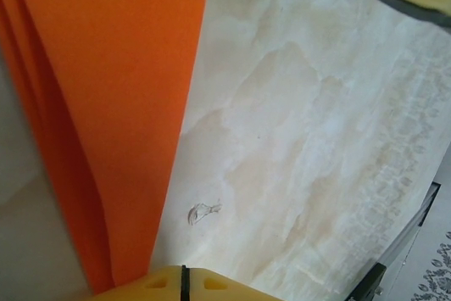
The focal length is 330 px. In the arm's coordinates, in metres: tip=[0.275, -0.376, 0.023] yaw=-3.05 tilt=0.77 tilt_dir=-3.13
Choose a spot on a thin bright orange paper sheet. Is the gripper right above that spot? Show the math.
Thin bright orange paper sheet: at (97, 32)
Where the gripper would land: (169, 269)
Gap right in the image ≈ -0.016 m
Gap up in the image ≈ 0.068 m
Image right, in the arm's axes = (cos(yaw), sin(yaw)) = (cos(-3.05), sin(-3.05)) = (-0.996, -0.091)
Image up, in the arm's axes = (-sin(yaw), cos(yaw)) = (0.091, -0.996)
Move = gap right · image right + gap up · image up = -0.016 · (-0.996, -0.091) + 0.068 · (0.091, -0.996) = (0.022, -0.066) m
Target = tip + move = (0.275, -0.376) + (0.022, -0.066) = (0.297, -0.442) m
Length of the move = √(0.022² + (-0.066)²) = 0.070 m
Lined up (within 0.02 m)? 0.070 ≥ 0.02, so no
